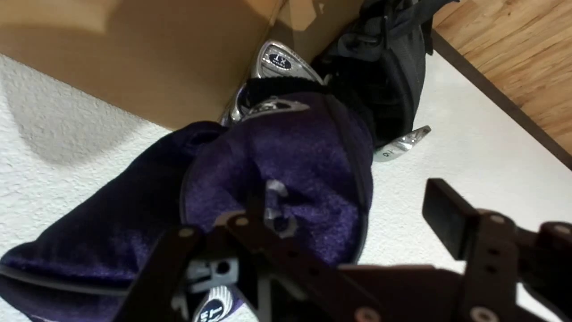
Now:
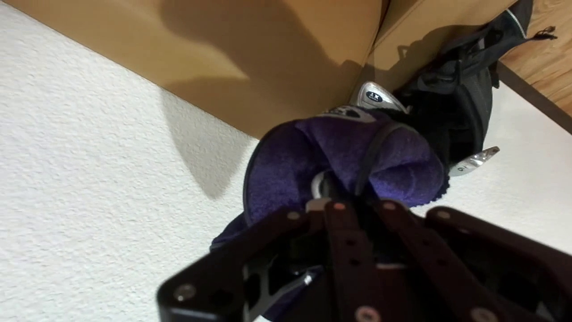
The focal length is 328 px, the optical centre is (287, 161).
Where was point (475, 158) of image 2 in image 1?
[403, 141]
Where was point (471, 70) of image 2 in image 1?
[399, 30]
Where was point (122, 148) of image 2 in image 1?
out of view
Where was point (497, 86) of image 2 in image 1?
[430, 53]
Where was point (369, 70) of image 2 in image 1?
[282, 28]
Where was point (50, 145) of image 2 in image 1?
out of view
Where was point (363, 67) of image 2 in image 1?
[272, 25]
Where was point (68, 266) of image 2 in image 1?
out of view
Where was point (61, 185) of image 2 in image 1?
out of view
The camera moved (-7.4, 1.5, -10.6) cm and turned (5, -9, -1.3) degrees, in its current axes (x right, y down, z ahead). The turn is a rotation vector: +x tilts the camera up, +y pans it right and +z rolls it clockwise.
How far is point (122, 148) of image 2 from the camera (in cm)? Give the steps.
Same point in image 1: out of view, so can't triangulate
Depth by eye ≈ 45.4 cm
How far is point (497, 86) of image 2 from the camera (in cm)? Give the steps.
Same point in image 1: (430, 53)
Lens distortion: small
With the camera's turn undone = (430, 53) rotated by (-5, 9, 1.3) degrees = (494, 80)
Shift in y = 80 − 86 = -6 px, too small to triangulate
Depth by eye ≈ 67.6 cm
